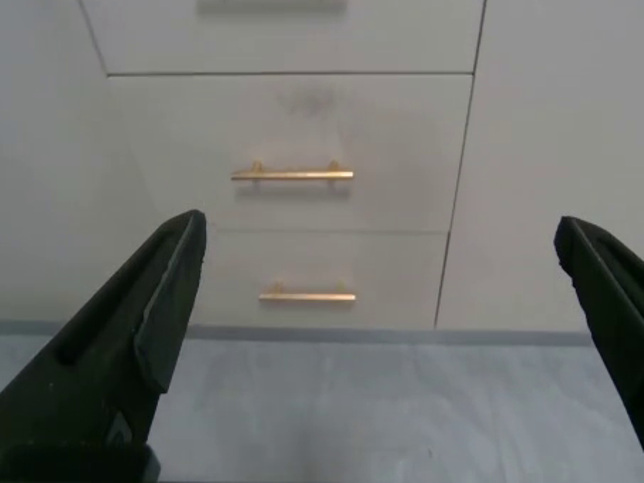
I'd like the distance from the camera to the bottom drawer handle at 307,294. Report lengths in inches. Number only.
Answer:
29.2
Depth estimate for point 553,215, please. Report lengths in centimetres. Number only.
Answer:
60.2
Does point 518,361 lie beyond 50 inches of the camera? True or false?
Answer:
false
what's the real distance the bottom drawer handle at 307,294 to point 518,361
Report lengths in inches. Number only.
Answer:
16.1
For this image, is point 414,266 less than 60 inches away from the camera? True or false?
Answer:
true
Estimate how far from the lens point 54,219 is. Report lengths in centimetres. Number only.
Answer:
68.3
